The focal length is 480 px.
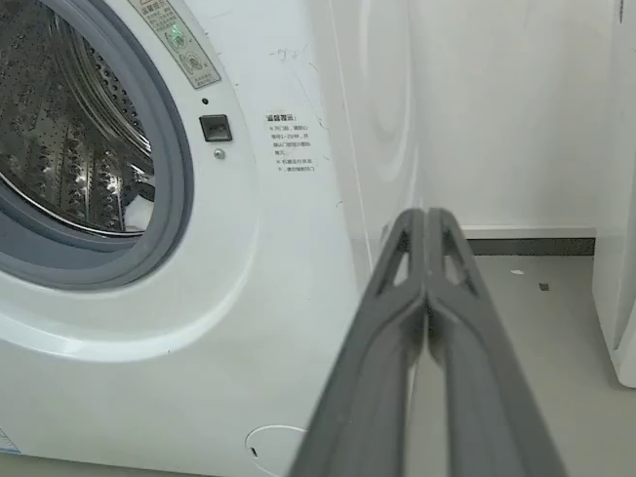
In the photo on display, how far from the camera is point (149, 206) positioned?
65.4cm

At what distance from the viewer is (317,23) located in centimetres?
33.0

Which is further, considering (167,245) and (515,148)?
(515,148)

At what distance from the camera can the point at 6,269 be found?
0.585 meters

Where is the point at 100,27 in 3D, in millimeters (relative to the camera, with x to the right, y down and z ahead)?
(-163, -161, 388)

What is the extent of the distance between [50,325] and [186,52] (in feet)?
1.285

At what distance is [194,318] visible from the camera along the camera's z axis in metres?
0.537

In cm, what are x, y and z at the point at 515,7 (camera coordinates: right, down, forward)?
(31.0, -37.1, 69.7)

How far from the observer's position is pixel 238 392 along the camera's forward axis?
1.832 feet

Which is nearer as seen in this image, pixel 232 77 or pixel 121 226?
pixel 232 77

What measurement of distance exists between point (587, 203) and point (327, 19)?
70.7 centimetres

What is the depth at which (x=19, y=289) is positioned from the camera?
599 millimetres

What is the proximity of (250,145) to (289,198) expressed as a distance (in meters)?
0.054

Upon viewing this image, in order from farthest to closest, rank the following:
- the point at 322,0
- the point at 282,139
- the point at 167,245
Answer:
the point at 167,245 → the point at 282,139 → the point at 322,0

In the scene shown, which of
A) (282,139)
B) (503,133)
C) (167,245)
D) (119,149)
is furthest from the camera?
(503,133)

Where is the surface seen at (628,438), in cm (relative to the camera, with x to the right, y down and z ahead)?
(40.9, 27.0, 59.1)

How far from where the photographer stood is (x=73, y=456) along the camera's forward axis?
746mm

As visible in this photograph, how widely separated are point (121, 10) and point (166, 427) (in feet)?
1.553

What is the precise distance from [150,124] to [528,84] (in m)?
0.617

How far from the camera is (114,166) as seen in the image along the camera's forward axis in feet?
2.356

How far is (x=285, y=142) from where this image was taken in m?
0.372

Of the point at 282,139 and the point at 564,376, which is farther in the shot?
the point at 564,376

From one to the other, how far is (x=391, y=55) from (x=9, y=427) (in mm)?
711
